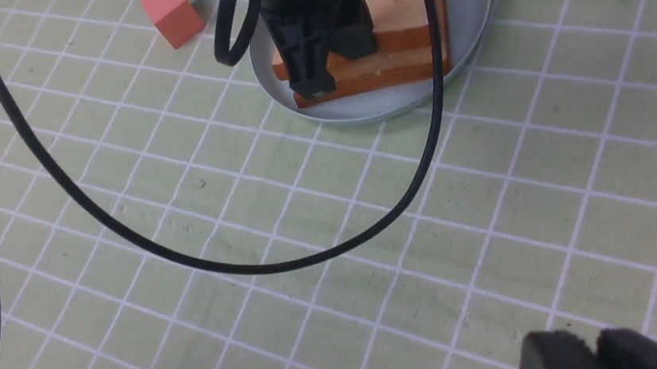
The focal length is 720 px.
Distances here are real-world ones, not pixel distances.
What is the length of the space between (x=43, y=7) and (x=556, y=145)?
516mm

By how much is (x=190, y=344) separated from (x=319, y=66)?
0.21 meters

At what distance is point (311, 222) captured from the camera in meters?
0.50

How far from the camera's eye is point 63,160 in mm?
605

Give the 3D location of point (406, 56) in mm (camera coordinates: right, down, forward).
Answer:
(54, -89, 508)

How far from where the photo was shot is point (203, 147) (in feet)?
1.84

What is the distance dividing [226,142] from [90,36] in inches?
8.20

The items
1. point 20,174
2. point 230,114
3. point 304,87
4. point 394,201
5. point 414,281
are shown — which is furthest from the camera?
point 20,174

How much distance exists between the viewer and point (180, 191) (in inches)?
21.60

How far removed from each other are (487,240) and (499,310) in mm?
46

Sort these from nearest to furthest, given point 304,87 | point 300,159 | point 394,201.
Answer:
point 304,87 < point 394,201 < point 300,159

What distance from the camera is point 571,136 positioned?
467mm

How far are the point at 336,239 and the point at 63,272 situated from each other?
22.3cm

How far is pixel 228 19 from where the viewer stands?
38.0 centimetres

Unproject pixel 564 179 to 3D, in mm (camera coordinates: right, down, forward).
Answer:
(147, -3, 455)

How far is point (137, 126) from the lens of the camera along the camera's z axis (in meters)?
0.59

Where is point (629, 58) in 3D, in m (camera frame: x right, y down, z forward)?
(0.194, -0.081, 0.479)

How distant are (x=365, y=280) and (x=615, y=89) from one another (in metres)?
0.20

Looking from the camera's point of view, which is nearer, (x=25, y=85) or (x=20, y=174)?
(x=20, y=174)

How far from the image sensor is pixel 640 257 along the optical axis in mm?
418

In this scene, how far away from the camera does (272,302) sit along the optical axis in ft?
1.57

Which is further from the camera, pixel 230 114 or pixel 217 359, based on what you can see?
pixel 230 114

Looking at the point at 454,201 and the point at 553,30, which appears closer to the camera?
the point at 454,201
